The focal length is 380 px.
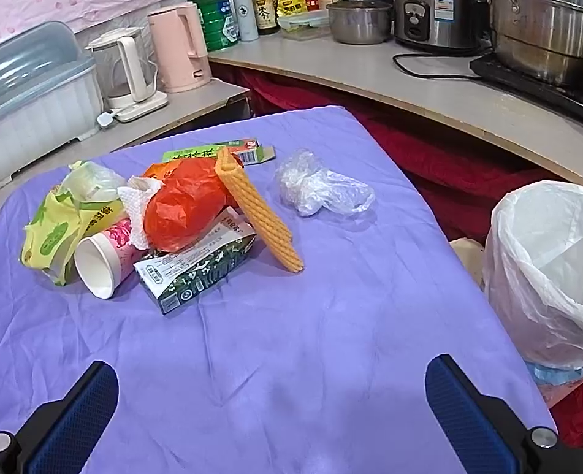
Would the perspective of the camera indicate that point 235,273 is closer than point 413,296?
No

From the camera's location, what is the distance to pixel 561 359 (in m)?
0.306

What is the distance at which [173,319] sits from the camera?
1.150 ft

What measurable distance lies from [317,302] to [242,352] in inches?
3.39

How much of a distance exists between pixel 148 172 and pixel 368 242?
0.309 meters

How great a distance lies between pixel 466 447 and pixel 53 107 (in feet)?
3.006

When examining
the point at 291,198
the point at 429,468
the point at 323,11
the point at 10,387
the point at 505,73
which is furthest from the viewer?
the point at 323,11

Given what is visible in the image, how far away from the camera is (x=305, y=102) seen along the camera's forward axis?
85.0 cm

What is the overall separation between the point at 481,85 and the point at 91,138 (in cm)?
88.6

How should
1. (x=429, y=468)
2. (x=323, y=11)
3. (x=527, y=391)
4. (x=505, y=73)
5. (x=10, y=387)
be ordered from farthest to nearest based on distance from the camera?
(x=323, y=11) → (x=505, y=73) → (x=10, y=387) → (x=527, y=391) → (x=429, y=468)

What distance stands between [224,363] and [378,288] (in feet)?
0.540

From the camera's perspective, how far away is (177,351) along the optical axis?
1.061ft

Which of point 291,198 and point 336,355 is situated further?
point 291,198

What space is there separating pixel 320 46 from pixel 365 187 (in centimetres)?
68.5

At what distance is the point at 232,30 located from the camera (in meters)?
1.036

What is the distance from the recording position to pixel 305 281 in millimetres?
378

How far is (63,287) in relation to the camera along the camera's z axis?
1.285ft

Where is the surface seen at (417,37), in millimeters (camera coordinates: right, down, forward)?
(320, -499, 816)

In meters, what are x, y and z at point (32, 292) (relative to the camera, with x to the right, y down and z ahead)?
(-0.322, 0.068, 0.388)

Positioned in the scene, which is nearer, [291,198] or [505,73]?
[291,198]

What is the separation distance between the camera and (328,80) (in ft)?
2.376

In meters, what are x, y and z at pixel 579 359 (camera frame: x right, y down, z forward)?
(0.301, 0.122, 0.292)

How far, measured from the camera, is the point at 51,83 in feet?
2.173
